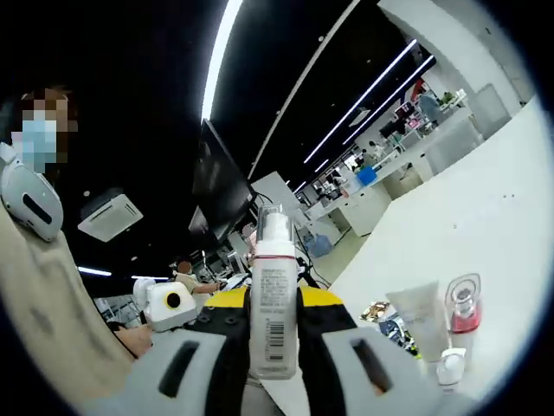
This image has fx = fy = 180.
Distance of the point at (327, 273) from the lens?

It's about 256.9 centimetres away.

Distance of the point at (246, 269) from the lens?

It's about 153.0 centimetres away.

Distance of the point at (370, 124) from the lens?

It's about 467.4 centimetres away.

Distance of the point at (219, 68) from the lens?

It's about 129.4 centimetres away.

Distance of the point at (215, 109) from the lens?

It's about 212.4 centimetres away.

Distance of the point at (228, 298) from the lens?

It's about 9.1 centimetres away.

